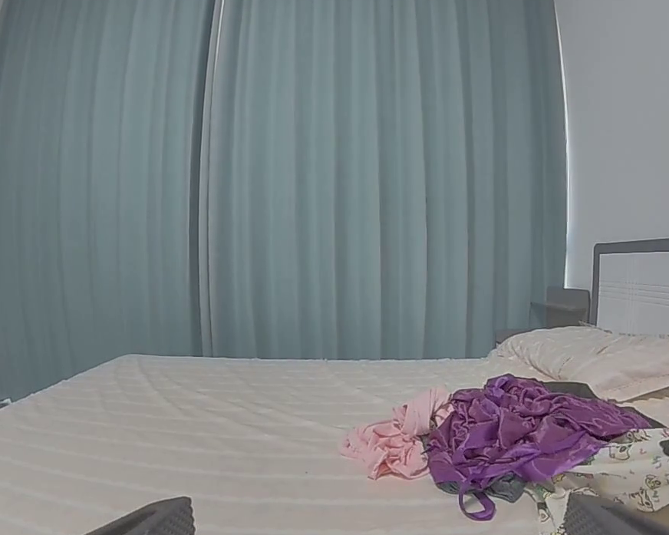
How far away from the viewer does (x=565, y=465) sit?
0.497 metres

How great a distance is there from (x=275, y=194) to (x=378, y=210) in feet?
1.584

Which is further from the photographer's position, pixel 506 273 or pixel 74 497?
pixel 506 273

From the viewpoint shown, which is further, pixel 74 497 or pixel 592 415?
pixel 592 415

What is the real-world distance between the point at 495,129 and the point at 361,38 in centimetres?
78.1

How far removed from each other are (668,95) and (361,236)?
1.341 metres

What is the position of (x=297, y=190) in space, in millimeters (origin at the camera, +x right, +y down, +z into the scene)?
(-174, -354, 1838)

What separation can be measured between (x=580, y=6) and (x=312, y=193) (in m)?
1.559

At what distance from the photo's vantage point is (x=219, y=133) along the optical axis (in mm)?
1840

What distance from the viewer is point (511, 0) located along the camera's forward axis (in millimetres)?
1752

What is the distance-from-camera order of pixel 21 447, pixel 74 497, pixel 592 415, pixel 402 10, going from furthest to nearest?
pixel 402 10 > pixel 21 447 > pixel 592 415 > pixel 74 497

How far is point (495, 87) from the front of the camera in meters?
1.775

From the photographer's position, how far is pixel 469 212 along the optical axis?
180.2 cm

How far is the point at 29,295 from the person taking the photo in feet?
6.444

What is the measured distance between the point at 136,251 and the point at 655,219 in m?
2.217

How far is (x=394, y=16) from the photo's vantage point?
1.800 meters

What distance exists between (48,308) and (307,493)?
6.839 ft

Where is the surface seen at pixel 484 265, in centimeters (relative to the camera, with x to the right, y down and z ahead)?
(71.0, -1.5, 181.0)

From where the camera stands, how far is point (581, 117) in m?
1.576

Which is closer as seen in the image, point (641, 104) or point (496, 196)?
point (641, 104)

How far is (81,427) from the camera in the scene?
2.628 feet

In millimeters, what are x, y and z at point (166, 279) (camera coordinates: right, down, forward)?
(-825, 50, 1890)

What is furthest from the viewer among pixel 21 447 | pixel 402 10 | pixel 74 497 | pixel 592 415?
pixel 402 10
